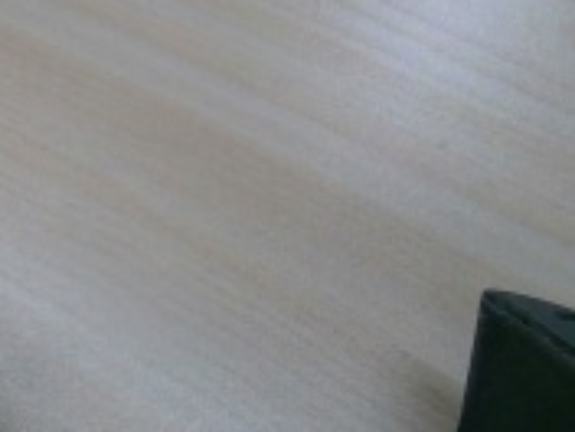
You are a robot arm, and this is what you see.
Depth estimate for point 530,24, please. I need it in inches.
6.7 in

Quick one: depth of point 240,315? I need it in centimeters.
11.8 cm

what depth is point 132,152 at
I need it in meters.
0.132 m

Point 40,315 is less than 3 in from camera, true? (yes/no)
no

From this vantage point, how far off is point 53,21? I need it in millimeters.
148 mm

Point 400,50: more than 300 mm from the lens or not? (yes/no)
no

